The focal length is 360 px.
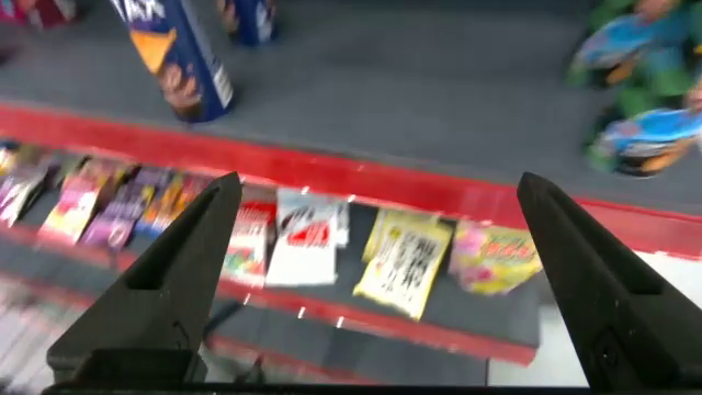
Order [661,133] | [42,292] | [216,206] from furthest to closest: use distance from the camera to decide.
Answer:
[42,292], [661,133], [216,206]

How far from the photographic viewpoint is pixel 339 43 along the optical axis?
1.511ft

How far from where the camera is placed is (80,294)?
1170mm

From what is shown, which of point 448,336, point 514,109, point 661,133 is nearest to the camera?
point 661,133

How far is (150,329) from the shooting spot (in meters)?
0.074

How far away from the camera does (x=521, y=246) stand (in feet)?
1.892

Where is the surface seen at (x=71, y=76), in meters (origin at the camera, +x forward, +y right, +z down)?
(0.454, -0.355, -0.157)

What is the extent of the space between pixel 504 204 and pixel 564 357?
3.447 ft

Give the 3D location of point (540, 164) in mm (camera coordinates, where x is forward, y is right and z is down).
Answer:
(316, 163, -31)

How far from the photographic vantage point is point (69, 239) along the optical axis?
31.95 inches

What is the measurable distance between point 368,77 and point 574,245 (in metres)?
0.350

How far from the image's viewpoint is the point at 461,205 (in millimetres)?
319

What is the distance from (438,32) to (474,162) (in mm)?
234

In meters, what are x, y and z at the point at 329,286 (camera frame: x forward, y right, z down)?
(0.705, -0.045, 0.169)

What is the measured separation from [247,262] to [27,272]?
1028mm

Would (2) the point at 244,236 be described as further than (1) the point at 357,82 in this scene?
Yes

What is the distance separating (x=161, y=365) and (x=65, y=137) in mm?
463

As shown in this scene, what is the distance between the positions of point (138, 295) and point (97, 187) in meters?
0.952

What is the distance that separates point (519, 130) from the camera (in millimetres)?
344

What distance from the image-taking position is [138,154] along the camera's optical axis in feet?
1.273

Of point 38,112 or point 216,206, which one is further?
point 38,112

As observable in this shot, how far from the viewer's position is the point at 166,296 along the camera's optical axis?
81 millimetres

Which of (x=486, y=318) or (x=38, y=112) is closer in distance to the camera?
(x=38, y=112)
